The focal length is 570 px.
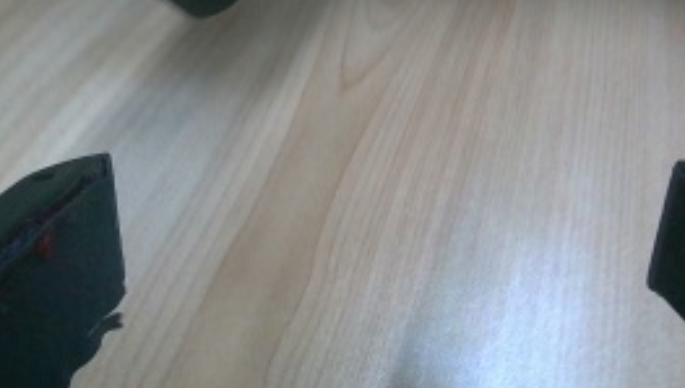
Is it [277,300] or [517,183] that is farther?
[517,183]

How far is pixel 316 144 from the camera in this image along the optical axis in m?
0.170

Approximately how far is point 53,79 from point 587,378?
6.76 inches

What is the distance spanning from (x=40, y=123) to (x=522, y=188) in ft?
0.472

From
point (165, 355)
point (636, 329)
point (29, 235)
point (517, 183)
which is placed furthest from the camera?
point (517, 183)

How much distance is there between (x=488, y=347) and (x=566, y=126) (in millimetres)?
85

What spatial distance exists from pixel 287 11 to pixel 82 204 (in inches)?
5.64

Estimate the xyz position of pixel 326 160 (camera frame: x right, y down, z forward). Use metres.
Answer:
(-0.005, -0.010, 0.168)

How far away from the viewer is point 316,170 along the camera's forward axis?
16.5cm

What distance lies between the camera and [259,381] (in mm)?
133

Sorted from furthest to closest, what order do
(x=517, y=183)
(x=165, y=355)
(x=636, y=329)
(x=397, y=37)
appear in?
(x=397, y=37) → (x=517, y=183) → (x=636, y=329) → (x=165, y=355)

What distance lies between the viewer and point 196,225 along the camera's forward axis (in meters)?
0.151

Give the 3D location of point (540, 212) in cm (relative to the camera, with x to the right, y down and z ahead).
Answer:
(5.9, 0.5, 16.9)

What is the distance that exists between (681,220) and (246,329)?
95mm

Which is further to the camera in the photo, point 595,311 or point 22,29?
point 22,29

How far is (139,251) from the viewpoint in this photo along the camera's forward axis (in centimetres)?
14.5

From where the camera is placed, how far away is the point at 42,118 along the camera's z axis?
160 mm

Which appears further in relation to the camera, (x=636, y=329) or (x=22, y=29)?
(x=22, y=29)

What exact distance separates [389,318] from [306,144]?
0.057 meters

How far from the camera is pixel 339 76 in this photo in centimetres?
18.6

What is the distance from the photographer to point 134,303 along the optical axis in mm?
138

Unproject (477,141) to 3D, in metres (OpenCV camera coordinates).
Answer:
(0.043, -0.017, 0.180)

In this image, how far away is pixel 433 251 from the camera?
0.517 feet
